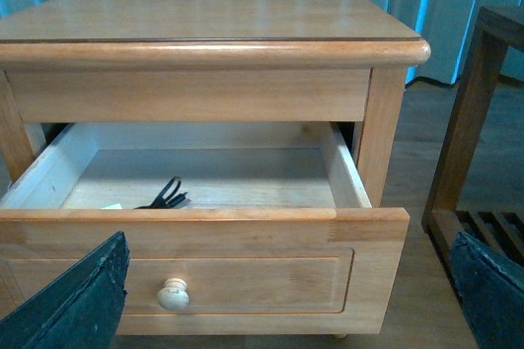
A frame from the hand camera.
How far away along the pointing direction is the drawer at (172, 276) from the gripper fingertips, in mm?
155 mm.

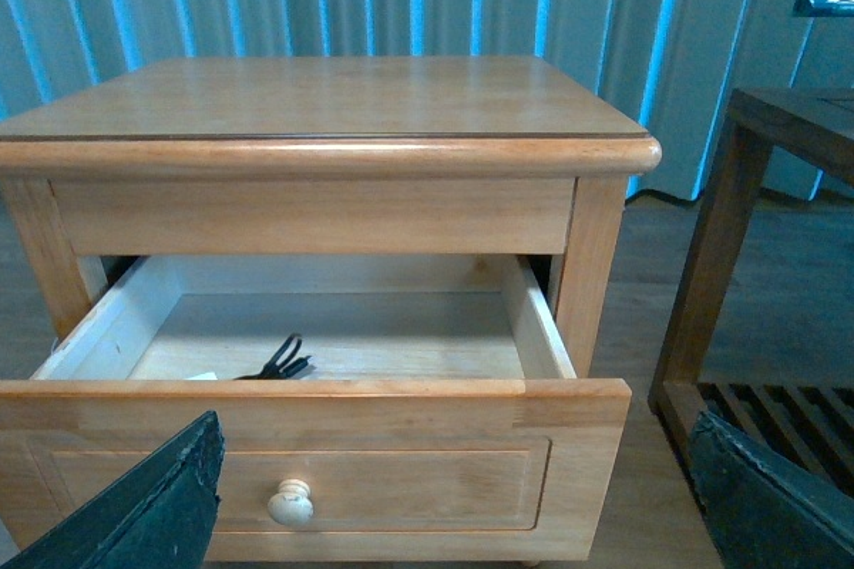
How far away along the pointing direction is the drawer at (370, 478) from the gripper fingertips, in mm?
156 mm.

